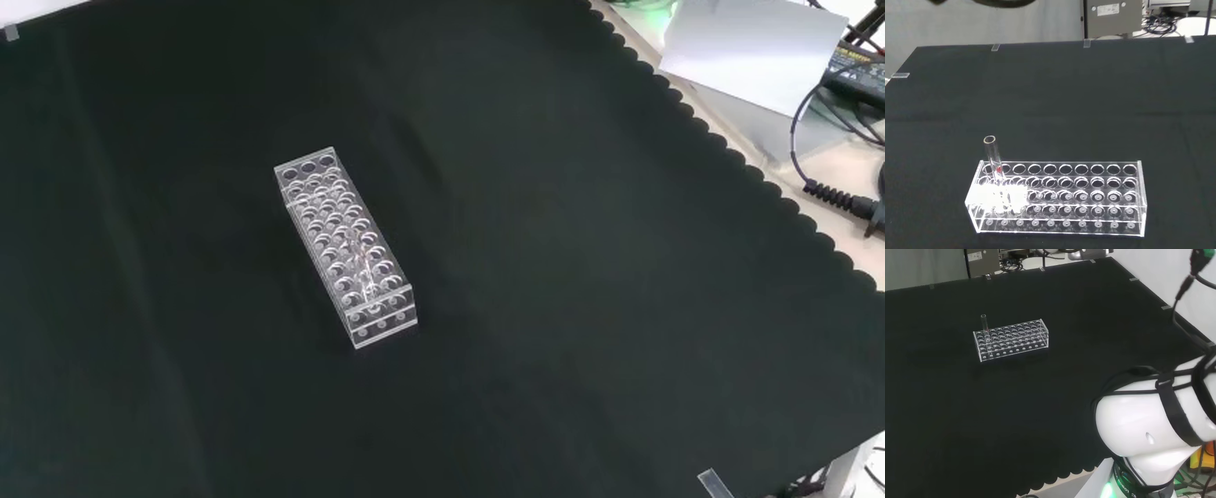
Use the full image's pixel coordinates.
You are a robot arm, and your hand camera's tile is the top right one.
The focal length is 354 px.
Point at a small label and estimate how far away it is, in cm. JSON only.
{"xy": [1110, 9], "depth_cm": 202.8}
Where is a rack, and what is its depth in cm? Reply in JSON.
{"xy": [1060, 197], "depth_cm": 53.1}
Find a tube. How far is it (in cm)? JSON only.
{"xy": [991, 154], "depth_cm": 49.2}
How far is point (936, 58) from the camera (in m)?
0.99
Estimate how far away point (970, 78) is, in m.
0.89
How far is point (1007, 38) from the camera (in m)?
1.63
